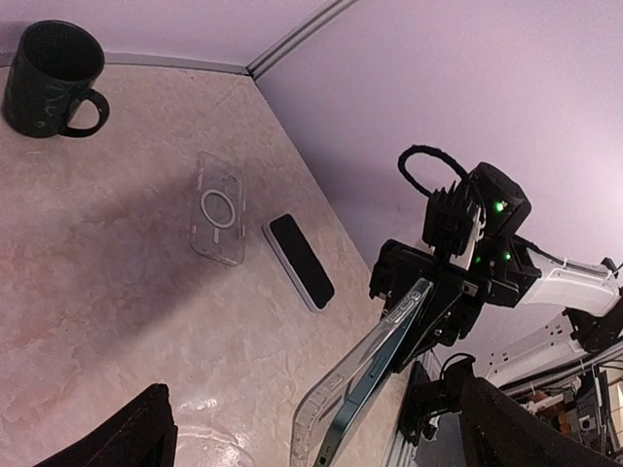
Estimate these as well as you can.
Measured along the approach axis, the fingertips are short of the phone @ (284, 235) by 0.39 meters.
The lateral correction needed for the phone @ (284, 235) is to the left.
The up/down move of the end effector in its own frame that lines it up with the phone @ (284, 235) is 0.14 meters down.
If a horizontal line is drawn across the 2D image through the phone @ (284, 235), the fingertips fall below it.
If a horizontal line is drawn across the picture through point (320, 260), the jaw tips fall below it.
